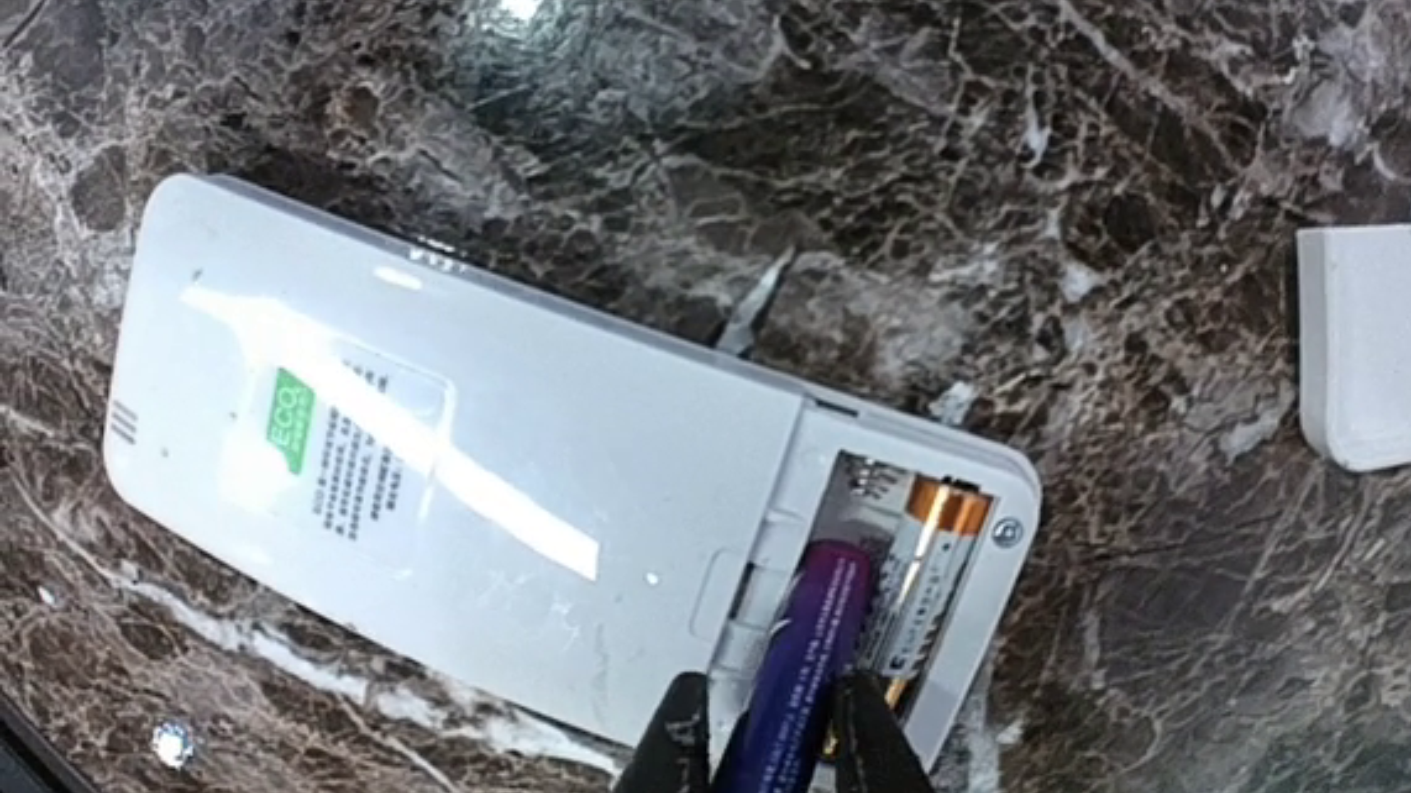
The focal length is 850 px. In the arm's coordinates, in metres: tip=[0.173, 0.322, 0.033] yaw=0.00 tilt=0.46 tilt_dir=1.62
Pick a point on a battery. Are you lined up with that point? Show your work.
Battery: pixel (796, 683)
Where the gripper would land: (770, 706)
Gap right in the picture ≈ 0.003 m
Gap up in the picture ≈ 0.004 m
Picture right, in the arm's axes = (cos(yaw), sin(yaw)) = (cos(0.00), sin(0.00)) = (1.000, 0.000)
Picture up, in the arm's axes = (-sin(yaw), cos(yaw)) = (0.000, 1.000)
Move = gap right · picture right + gap up · picture up = 0.003 · (1.000, 0.000) + 0.004 · (0.000, 1.000) = (0.003, 0.004) m
Target = tip + move = (0.173, 0.322) + (0.003, 0.004) = (0.176, 0.326) m
Length of the move = √(0.003² + 0.004²) = 0.005 m
Lined up (within 0.02 m)? 0.005 < 0.02, so yes
